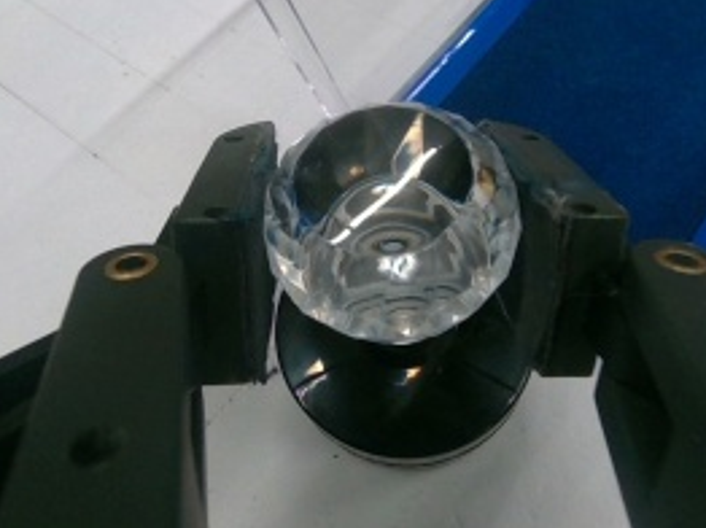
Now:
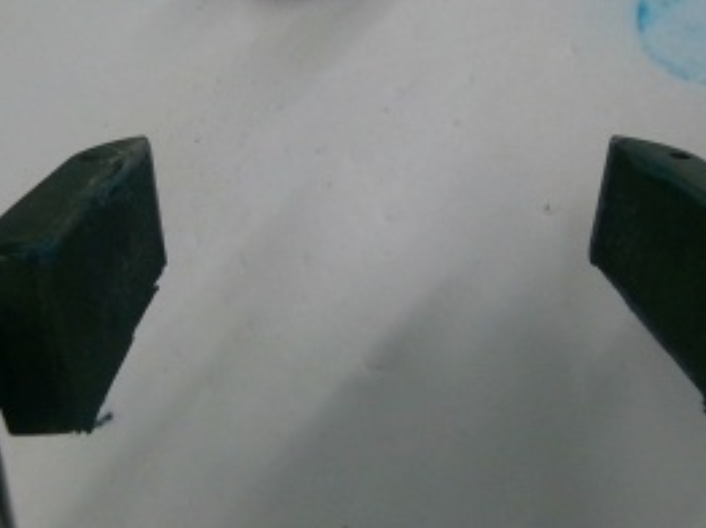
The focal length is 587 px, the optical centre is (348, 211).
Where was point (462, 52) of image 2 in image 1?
out of view
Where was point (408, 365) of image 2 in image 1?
out of view
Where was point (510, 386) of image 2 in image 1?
out of view
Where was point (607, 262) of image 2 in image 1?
on the gripper
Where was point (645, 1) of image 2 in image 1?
out of view
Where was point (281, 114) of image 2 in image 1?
out of view
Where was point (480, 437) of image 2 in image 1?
out of view
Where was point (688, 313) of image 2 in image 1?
on the gripper
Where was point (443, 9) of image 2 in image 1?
out of view
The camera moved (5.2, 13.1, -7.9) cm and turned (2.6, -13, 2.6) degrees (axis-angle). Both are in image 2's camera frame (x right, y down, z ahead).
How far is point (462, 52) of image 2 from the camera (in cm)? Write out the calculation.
In image 1: out of view, so can't triangulate
Depth by eye ≈ 15.9 cm
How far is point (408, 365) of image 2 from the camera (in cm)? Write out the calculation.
In image 1: out of view, so can't triangulate
Depth by eye ≈ 12.0 cm
